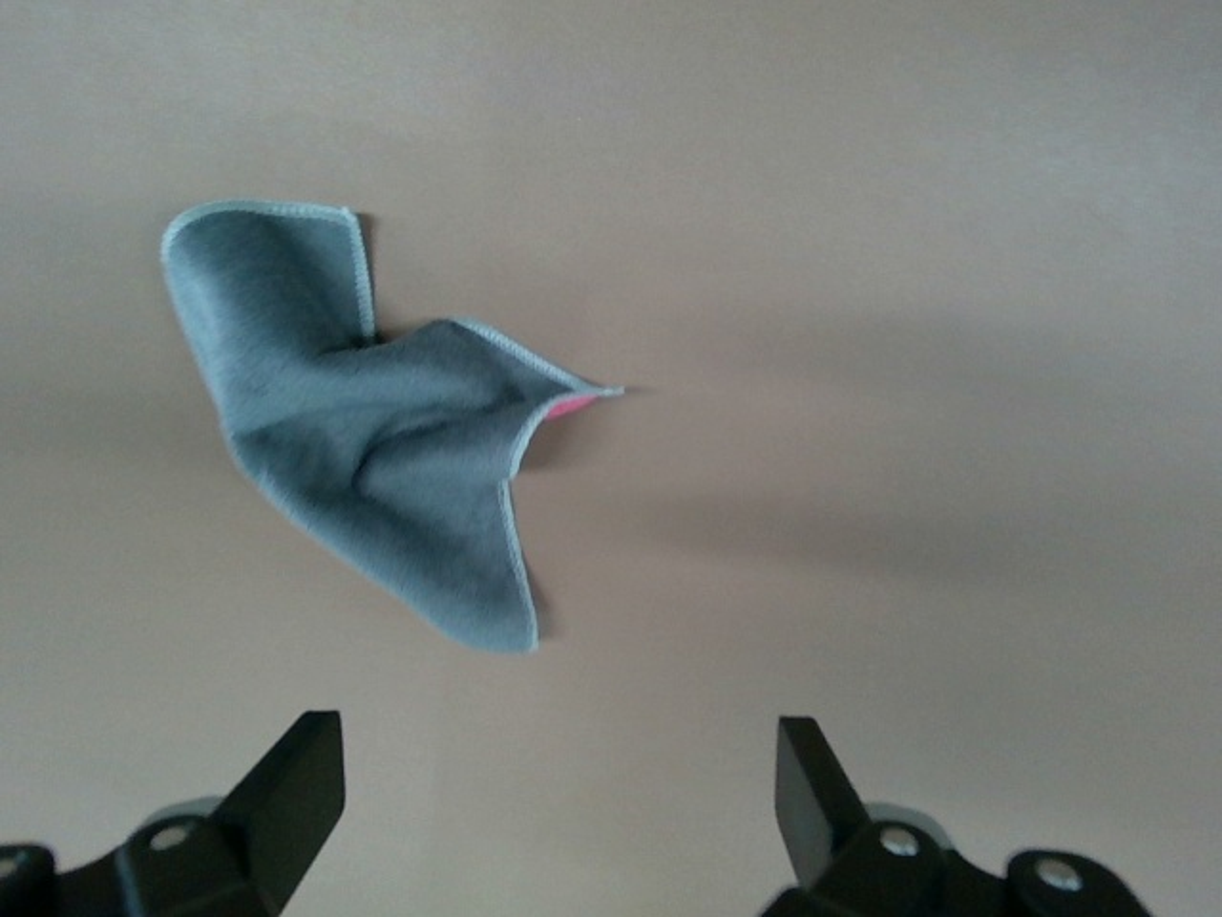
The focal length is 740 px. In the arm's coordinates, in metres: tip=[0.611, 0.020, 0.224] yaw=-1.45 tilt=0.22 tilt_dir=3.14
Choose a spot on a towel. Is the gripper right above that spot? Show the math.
Towel: pixel (388, 447)
Going straight down, the gripper lands at: (601, 431)
Error right in the image: about -0.103 m
Error up in the image: about -0.003 m
Image right, in the arm's axes = (cos(yaw), sin(yaw)) = (cos(-1.45), sin(-1.45)) = (0.121, -0.993)
Image up, in the arm's axes = (-sin(yaw), cos(yaw)) = (0.993, 0.121)
Move = error right * image right + error up * image up = -0.103 * (0.121, -0.993) + (-0.003) * (0.993, 0.121) = (-0.015, 0.102) m
Goal = tip + move = (0.611, 0.020) + (-0.015, 0.102) = (0.596, 0.122) m
Length of the move = sqrt((-0.015)^2 + 0.102^2) = 0.103 m
Lined up (within 0.02 m)? 0.103 >= 0.02, so no
